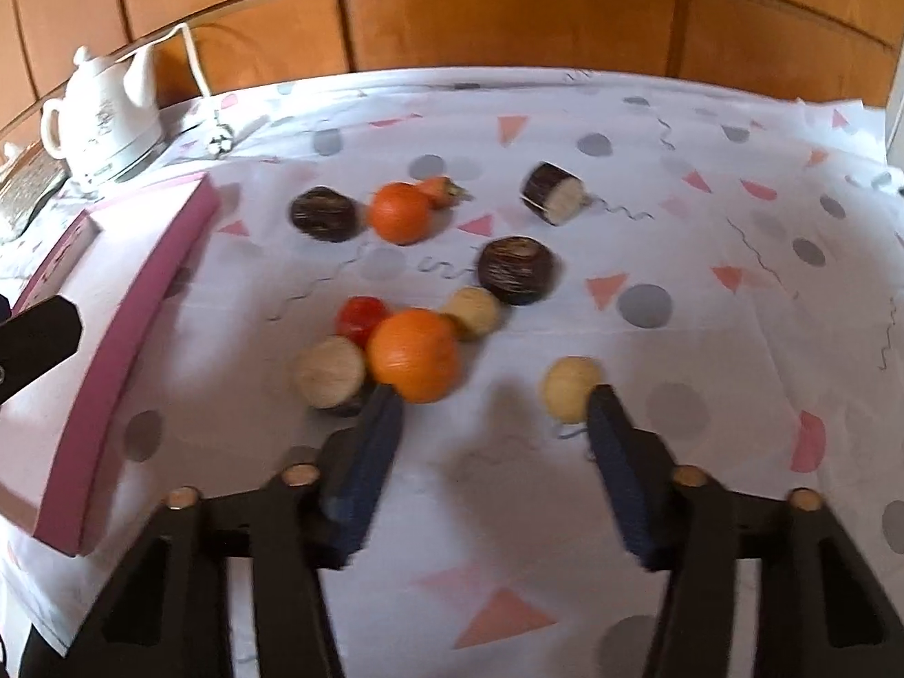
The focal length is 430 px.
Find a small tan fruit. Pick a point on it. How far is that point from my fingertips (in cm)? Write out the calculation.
Where the fingertips would meet: at (495, 396), depth: about 12.9 cm
Small tan fruit: at (477, 310), depth: about 20.1 cm
Ahead = object depth - fingertip depth = 20.1 - 12.9 = 7.2 cm
Right of the fingertips: about -0.8 cm
Down from the fingertips: about -2.2 cm
Straight-line distance = sqrt(ahead^2 + right^2 + down^2) = sqrt(7.2^2 + (-0.8)^2 + (-2.2)^2) = 7.6 cm
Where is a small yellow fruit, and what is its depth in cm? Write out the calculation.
Pixel: (572, 385)
Opposite edges: (554, 419), (584, 356)
Size in pixels = sqrt((584 - 554)^2 + (419 - 356)^2) = 70 px
Actual size: about 2.9 cm
Depth = focal length * actual size / size in pixels = 430 * 2.9 / 70 = 17.8 cm
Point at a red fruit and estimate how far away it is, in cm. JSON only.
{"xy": [363, 317], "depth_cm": 19.3}
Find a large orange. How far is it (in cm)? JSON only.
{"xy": [413, 354], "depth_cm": 16.5}
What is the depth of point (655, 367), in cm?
19.2
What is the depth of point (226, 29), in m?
0.40
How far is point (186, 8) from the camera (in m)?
0.37
